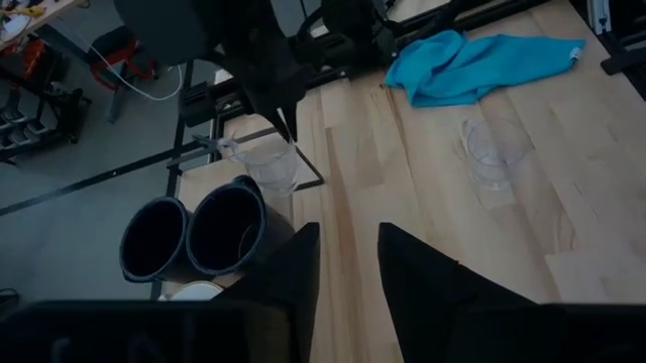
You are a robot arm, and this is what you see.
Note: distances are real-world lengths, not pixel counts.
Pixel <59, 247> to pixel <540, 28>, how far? about 2.94 m
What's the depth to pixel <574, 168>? about 0.46 m
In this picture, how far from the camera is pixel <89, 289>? about 2.01 m
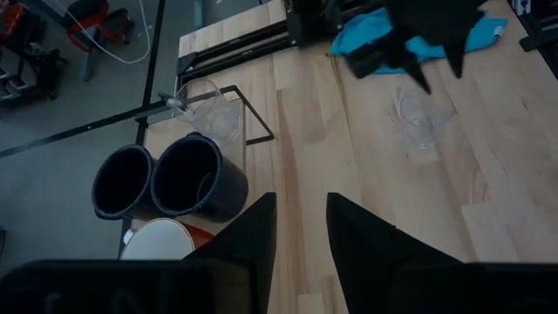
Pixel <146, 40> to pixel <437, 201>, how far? about 2.84 m
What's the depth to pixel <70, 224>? about 2.01 m
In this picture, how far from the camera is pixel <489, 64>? about 0.51 m
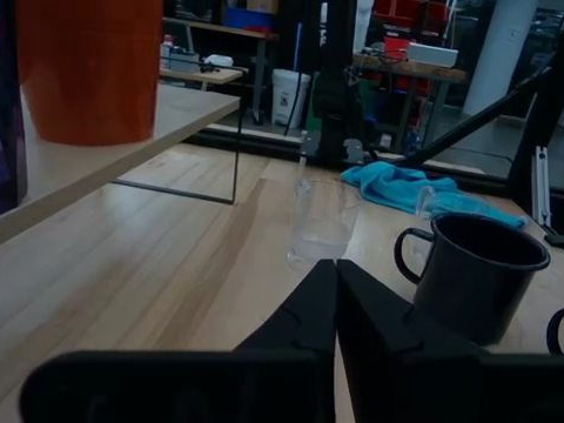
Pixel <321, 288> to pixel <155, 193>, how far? about 0.50 m
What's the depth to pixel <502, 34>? about 4.11 m
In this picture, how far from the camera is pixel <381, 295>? about 0.08 m
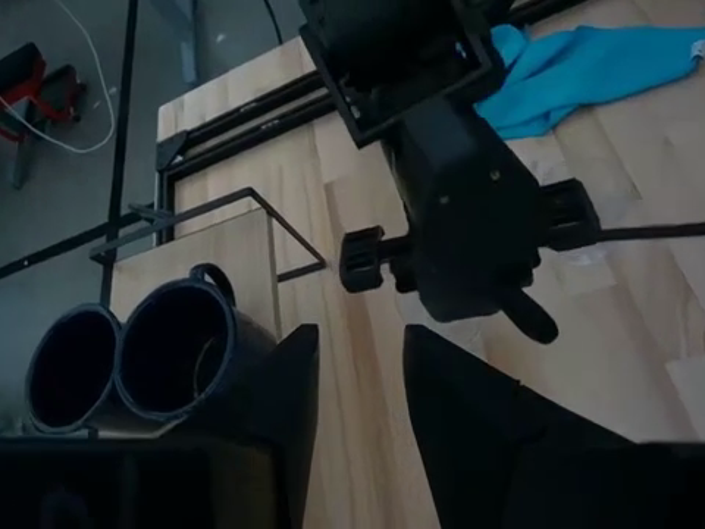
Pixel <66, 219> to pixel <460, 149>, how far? about 2.64 m
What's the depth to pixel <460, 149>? about 0.21 m
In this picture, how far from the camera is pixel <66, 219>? about 2.36 m
